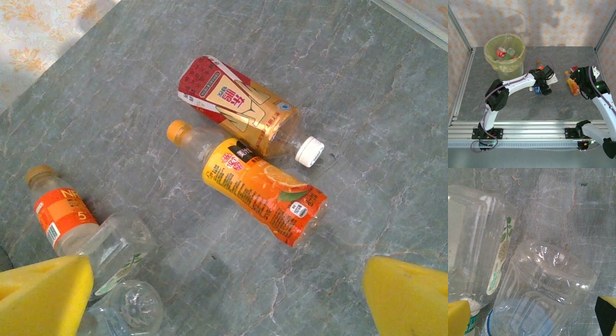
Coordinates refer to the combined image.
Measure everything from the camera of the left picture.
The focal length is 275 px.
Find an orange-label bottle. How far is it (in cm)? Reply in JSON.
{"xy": [266, 193], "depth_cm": 26.7}
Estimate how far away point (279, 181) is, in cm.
27.0
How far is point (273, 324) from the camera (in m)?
0.293
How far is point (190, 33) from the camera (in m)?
0.428
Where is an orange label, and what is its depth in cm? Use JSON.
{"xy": [63, 217], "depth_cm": 34.6}
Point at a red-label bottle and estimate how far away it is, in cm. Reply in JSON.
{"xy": [238, 105], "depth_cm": 29.6}
